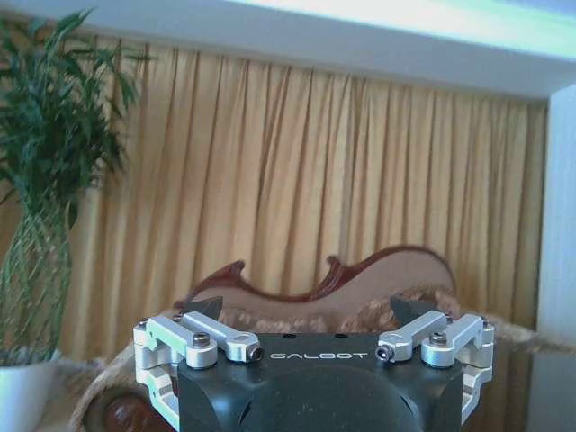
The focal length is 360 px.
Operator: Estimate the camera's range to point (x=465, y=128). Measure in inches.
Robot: About 115.3 in.
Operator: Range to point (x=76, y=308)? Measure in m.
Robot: About 2.406 m.
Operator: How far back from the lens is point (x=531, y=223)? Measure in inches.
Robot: About 116.8 in.
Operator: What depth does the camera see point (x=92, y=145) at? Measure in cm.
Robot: About 183.7 cm.
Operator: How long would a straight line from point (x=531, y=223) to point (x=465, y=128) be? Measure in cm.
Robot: About 98.0 cm.
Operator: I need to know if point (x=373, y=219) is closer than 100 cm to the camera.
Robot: Nope.
